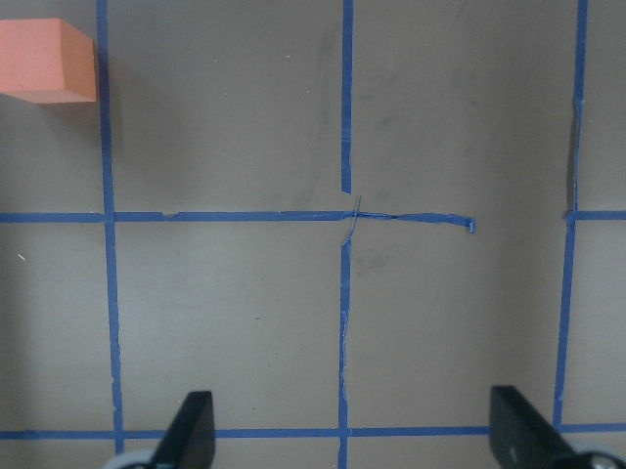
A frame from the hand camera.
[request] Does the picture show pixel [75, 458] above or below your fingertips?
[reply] In the picture, pixel [75, 458] is below the fingertips.
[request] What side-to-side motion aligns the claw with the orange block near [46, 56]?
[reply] Roughly 0.250 m to the left.
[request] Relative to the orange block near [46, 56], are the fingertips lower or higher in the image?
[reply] In the image, the fingertips appear lower than the orange block near [46, 56].
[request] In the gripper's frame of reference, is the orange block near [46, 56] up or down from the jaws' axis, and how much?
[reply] The orange block near [46, 56] is 0.190 m up.
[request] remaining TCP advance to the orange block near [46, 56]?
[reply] Approximately 0.254 m.
